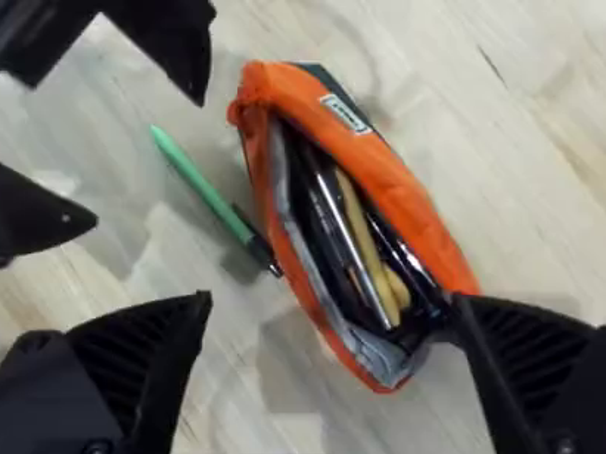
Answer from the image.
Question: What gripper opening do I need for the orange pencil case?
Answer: About 9.7 cm, judging by the image.

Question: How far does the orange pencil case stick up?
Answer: It's 8.9 cm tall.

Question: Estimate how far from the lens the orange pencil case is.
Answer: 35.7 cm or so.

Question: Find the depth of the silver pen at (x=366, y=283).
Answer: It's roughly 35.6 cm from the lens.

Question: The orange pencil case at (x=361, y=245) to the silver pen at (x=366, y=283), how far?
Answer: roughly 2.6 cm

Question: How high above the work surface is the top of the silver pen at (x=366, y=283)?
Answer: Its top is 4.2 cm up.

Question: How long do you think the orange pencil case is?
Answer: It's about 21.6 cm long.

